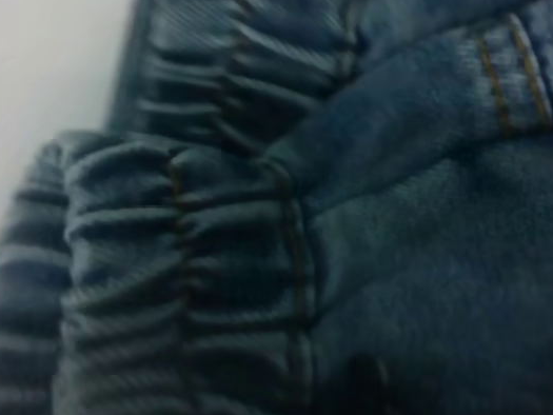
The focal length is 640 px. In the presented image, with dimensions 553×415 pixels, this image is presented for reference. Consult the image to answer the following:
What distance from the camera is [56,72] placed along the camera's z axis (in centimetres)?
17.7

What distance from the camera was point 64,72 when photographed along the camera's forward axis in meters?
0.177

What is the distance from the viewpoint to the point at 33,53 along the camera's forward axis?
0.179 metres

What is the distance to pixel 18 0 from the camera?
0.594 feet

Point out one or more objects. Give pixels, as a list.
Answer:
- waistband [216,267]

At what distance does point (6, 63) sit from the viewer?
181 millimetres

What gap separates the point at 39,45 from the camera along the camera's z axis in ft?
0.586
